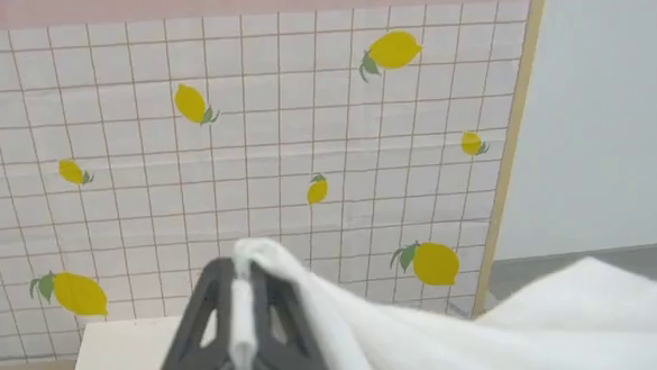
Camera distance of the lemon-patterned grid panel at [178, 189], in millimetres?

722 mm

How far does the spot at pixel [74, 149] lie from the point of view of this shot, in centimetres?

66 cm

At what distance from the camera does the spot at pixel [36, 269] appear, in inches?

28 in

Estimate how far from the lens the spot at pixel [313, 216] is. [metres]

0.79 m

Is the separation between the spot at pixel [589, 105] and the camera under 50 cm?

no

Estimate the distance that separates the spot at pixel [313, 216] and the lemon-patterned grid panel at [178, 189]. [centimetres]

19 cm

